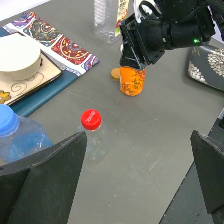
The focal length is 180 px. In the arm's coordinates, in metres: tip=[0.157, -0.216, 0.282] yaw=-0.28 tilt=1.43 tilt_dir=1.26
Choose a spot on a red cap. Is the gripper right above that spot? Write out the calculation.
Red cap: pixel (91, 119)
Spot straight below the gripper: (117, 189)
Offset right in the image ≈ -0.053 m
Offset up in the image ≈ 0.072 m
Image right, in the arm's axes = (cos(yaw), sin(yaw)) = (cos(-0.28), sin(-0.28)) = (0.961, -0.276)
Image up, in the arm's axes = (-sin(yaw), cos(yaw)) = (0.276, 0.961)
Move = offset right * image right + offset up * image up = -0.053 * (0.961, -0.276) + 0.072 * (0.276, 0.961) = (-0.031, 0.084) m
Target = tip + move = (0.157, -0.216) + (-0.031, 0.084) = (0.126, -0.132) m
Distance to move = sqrt((-0.031)^2 + 0.084^2) = 0.090 m
Lined up (within 0.02 m)? 0.090 >= 0.02, so no
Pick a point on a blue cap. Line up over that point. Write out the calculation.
Blue cap: pixel (1, 119)
Spot straight below the gripper: (117, 189)
Offset right in the image ≈ -0.137 m
Offset up in the image ≈ 0.030 m
Image right, in the arm's axes = (cos(yaw), sin(yaw)) = (cos(-0.28), sin(-0.28)) = (0.961, -0.276)
Image up, in the arm's axes = (-sin(yaw), cos(yaw)) = (0.276, 0.961)
Move = offset right * image right + offset up * image up = -0.137 * (0.961, -0.276) + 0.030 * (0.276, 0.961) = (-0.123, 0.067) m
Target = tip + move = (0.157, -0.216) + (-0.123, 0.067) = (0.034, -0.149) m
Distance to move = sqrt((-0.123)^2 + 0.067^2) = 0.140 m
Lined up already (within 0.02 m)? 0.140 >= 0.02, so no
